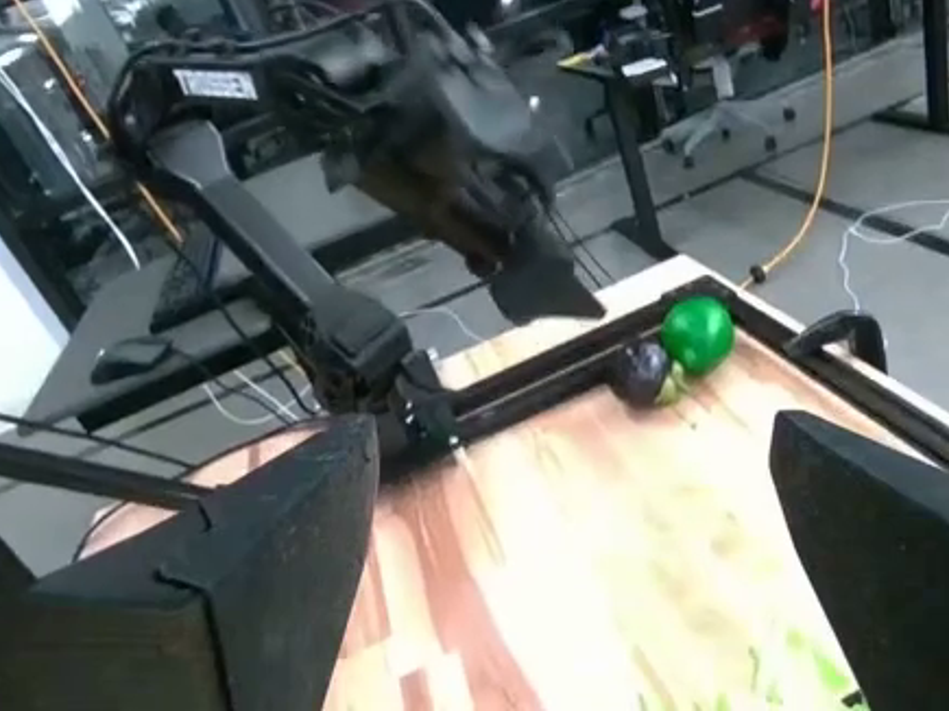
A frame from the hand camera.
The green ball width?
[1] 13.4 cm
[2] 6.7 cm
[2] 6.7 cm
